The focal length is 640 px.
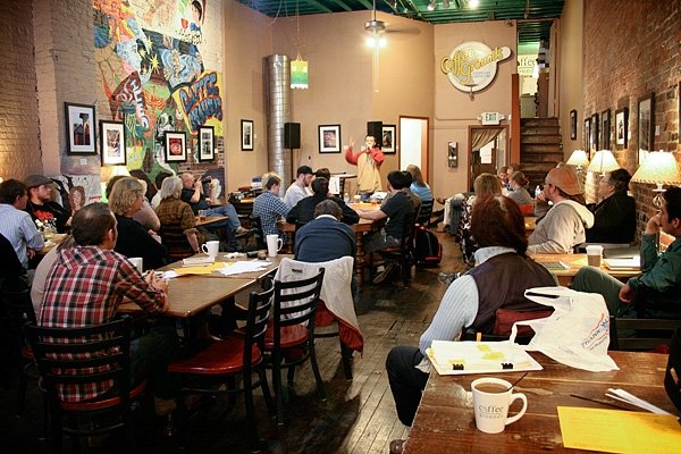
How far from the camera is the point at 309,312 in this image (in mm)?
3900

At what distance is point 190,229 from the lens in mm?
6449

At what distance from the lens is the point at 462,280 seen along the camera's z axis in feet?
8.48

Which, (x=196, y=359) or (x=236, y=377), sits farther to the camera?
(x=236, y=377)

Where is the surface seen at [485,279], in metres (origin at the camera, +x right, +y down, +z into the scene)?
(0.58, 0.21, 2.57)

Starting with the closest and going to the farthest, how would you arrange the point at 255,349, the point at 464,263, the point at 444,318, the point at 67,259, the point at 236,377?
the point at 444,318 < the point at 67,259 < the point at 255,349 < the point at 236,377 < the point at 464,263

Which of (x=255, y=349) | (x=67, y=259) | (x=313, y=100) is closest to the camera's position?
(x=67, y=259)

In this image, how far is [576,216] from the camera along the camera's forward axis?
191 inches

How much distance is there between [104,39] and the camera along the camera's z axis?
310 inches

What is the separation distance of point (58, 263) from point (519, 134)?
37.1 ft

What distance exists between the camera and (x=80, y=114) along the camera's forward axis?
7512mm

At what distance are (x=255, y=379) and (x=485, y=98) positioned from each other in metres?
11.1

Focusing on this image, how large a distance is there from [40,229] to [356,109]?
797cm

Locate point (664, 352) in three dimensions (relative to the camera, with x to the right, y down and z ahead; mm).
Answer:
(1422, 550, 2824)

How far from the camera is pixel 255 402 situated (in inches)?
161

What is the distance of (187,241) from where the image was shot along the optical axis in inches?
256

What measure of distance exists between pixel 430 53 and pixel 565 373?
1275cm

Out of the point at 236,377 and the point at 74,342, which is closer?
the point at 74,342

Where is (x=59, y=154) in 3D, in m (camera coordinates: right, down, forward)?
(-3.16, -0.81, 7.24)

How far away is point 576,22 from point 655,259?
28.6 feet

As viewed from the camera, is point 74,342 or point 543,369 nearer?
point 543,369

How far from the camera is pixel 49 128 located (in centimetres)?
722

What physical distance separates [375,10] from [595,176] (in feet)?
18.0
